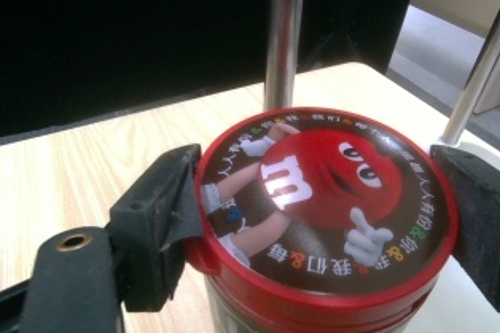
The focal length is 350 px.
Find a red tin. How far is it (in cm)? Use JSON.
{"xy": [320, 254], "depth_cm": 7.0}
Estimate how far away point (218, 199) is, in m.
0.079
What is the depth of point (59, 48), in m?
0.642
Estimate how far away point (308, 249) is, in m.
0.070
